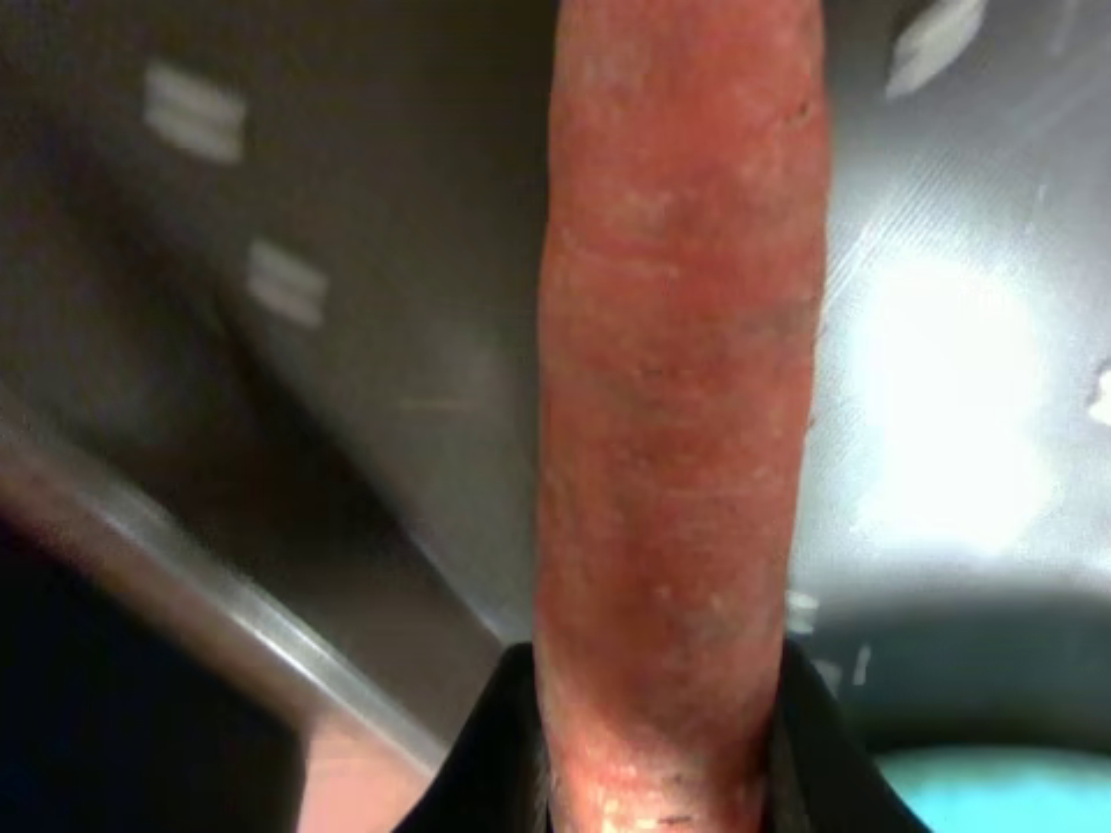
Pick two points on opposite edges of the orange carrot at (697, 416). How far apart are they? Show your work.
Actual size ≈ 2.0 cm
Opposite edges: (540, 408), (806, 422)
Size in pixels = √((806 - 540)² + (422 - 408)²) = 266 px
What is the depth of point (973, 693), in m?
0.109
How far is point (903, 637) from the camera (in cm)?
10.0
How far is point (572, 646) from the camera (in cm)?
6.0
